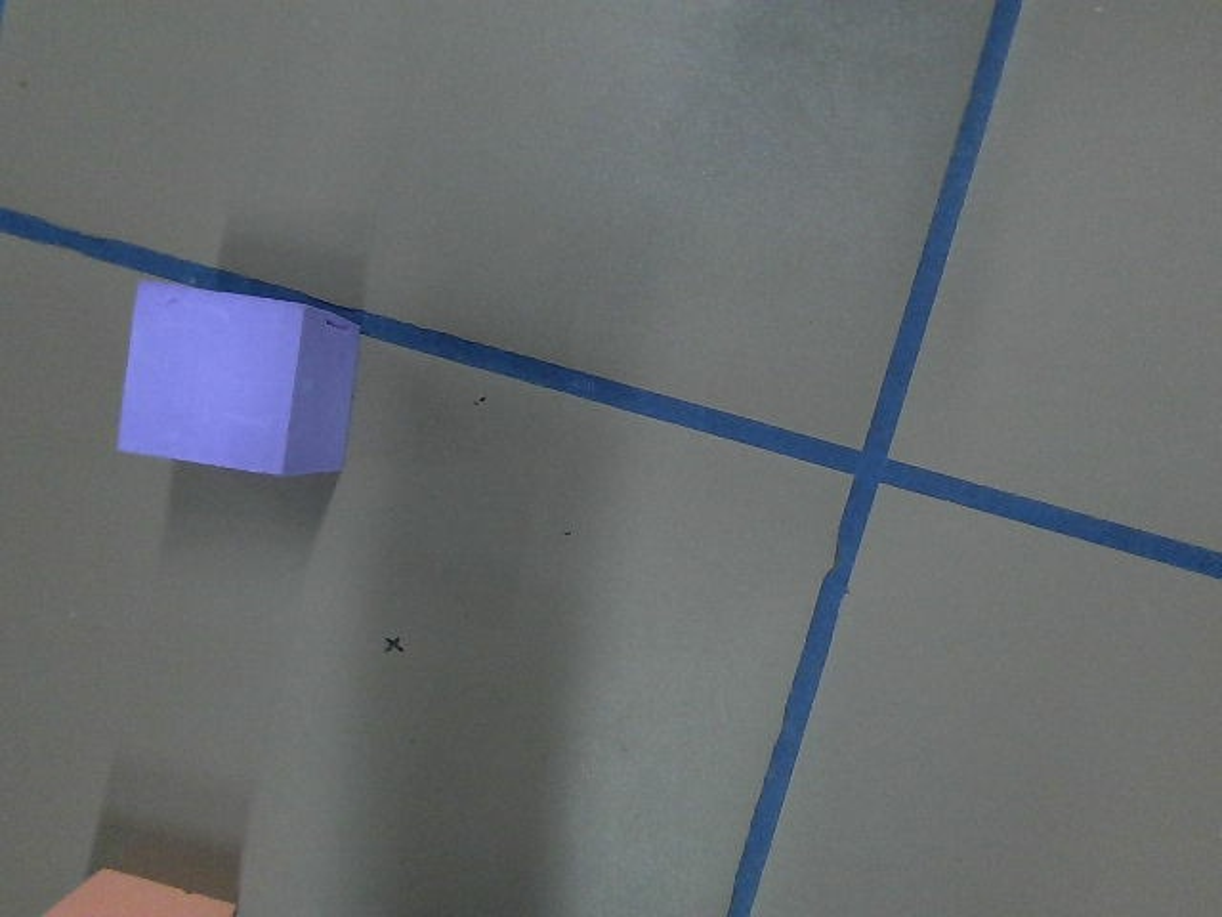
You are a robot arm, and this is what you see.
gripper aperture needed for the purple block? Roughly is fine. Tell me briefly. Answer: 78 millimetres wide.
